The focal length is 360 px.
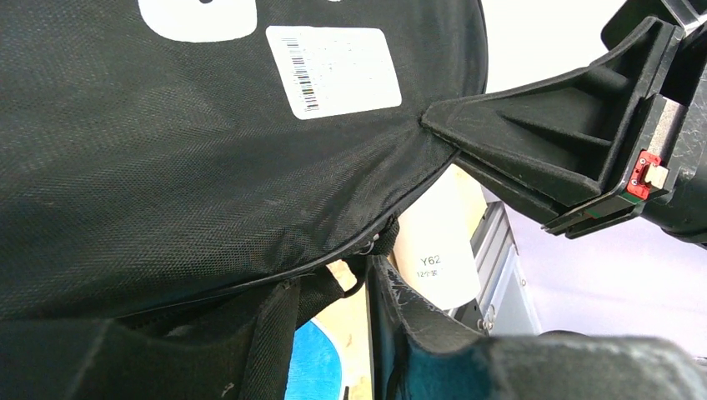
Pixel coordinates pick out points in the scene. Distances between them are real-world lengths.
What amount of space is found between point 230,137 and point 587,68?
0.16 meters

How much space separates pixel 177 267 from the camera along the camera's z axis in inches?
3.52

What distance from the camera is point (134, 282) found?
0.281 ft

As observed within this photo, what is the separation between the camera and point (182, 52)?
110 millimetres

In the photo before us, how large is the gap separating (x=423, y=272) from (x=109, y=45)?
246 mm

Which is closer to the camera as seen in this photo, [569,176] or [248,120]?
[248,120]

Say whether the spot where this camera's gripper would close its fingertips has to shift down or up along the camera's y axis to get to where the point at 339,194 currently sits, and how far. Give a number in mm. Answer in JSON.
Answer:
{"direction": "up", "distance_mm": 28}

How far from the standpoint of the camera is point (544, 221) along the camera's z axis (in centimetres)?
17.8

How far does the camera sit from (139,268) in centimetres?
8.6

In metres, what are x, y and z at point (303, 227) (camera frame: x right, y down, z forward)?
(-0.018, 0.008, 0.113)

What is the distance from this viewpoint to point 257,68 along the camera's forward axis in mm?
126

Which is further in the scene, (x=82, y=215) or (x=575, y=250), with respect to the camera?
(x=575, y=250)

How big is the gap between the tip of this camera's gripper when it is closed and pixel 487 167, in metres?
0.08

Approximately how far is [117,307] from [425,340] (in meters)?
0.07

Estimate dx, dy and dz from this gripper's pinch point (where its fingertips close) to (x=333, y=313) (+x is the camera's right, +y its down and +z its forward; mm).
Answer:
(-10, 54, 108)

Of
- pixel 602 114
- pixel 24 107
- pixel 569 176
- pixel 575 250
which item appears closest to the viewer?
pixel 24 107

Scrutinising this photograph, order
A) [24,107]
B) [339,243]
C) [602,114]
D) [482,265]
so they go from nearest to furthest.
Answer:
[24,107], [339,243], [602,114], [482,265]

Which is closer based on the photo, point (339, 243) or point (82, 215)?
point (82, 215)

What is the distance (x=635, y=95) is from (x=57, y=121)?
0.671 feet

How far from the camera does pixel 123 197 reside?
9.1cm

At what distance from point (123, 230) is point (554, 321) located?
0.67 m

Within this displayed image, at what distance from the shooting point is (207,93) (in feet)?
0.37

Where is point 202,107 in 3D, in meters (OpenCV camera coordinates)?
(-0.049, -0.030, 0.111)

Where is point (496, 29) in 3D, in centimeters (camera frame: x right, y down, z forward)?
(17.2, -21.8, 44.4)

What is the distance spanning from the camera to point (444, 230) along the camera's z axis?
28.6 centimetres

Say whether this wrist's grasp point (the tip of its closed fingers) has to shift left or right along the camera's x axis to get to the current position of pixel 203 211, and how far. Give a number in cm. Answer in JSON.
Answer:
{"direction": "left", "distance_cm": 3.5}
